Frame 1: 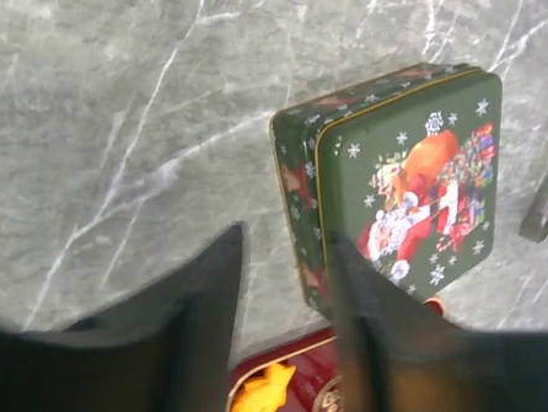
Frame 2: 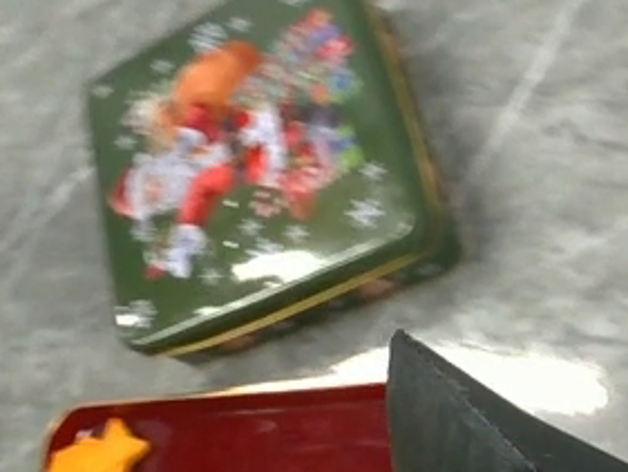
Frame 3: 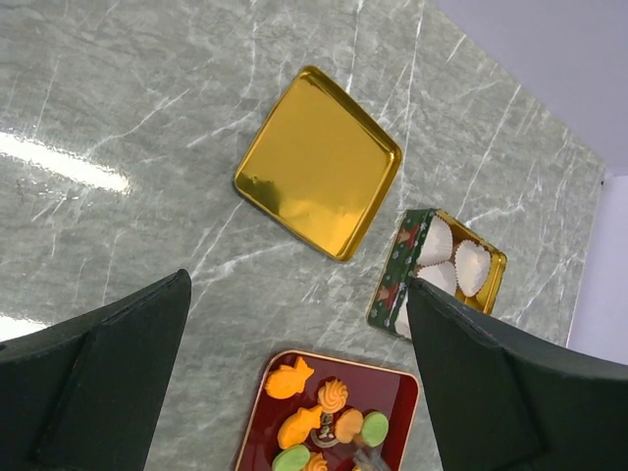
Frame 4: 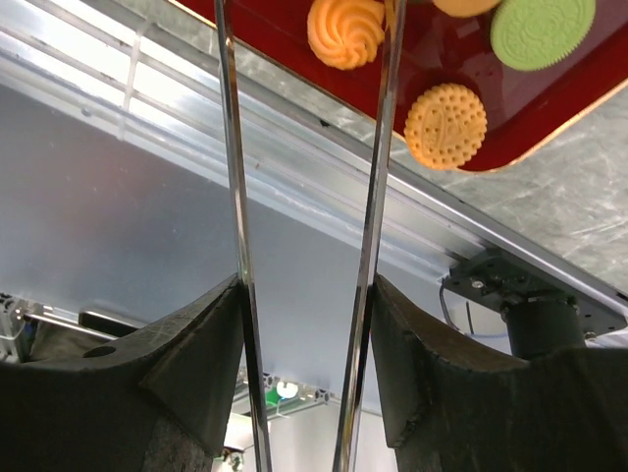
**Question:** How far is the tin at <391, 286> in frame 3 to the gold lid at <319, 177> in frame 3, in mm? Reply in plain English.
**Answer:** Somewhere around 166 mm.

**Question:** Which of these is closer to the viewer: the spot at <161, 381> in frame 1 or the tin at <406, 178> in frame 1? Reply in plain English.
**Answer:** The spot at <161, 381> in frame 1 is closest.

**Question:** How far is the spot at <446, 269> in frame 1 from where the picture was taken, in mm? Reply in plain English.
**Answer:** About 388 mm.

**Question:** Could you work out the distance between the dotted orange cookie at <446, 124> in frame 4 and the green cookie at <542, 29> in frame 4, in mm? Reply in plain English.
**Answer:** Roughly 61 mm in a straight line.

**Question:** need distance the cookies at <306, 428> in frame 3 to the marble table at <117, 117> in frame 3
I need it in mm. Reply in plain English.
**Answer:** Just about 386 mm.

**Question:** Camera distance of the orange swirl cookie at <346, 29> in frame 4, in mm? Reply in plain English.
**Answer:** I'd say 192 mm.

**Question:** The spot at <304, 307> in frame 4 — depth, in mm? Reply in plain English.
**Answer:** It's roughly 460 mm from the lens.

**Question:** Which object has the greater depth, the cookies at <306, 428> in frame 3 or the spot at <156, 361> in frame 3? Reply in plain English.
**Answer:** My answer is the cookies at <306, 428> in frame 3.

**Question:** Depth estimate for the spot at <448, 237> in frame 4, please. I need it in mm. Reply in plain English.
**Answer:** The spot at <448, 237> in frame 4 sits about 334 mm away.

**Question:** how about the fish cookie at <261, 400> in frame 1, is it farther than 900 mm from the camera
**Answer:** No.

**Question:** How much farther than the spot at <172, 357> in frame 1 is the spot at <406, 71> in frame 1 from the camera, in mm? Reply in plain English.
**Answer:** Roughly 292 mm farther from the camera.

